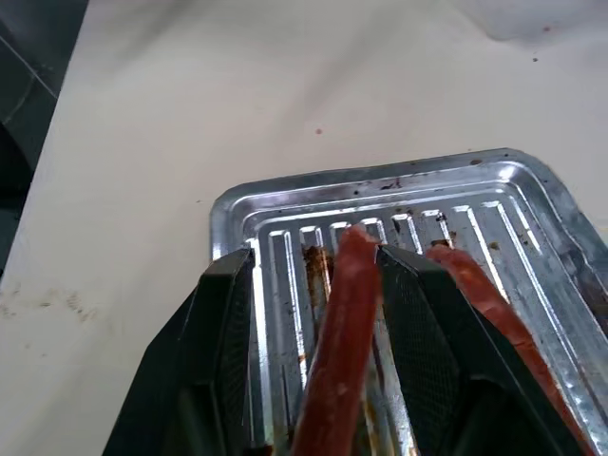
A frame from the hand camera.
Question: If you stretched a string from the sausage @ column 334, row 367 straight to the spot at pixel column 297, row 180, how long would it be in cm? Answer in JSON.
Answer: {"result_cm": 7.7}

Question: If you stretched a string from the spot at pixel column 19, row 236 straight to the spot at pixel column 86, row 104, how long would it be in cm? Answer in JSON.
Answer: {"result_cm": 8.4}

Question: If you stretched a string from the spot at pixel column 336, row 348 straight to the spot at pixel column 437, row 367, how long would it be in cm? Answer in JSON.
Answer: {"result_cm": 5.6}

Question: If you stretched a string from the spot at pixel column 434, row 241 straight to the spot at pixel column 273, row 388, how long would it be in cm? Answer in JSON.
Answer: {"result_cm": 8.2}

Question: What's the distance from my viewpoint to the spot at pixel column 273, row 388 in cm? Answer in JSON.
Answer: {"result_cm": 12.6}

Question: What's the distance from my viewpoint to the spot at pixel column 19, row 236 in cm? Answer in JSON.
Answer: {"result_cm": 16.3}

